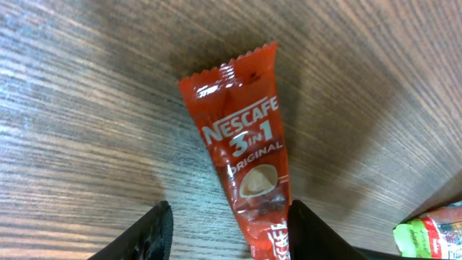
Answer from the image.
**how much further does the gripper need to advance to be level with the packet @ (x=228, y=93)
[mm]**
5 mm

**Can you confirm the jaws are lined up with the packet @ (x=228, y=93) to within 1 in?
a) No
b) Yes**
a

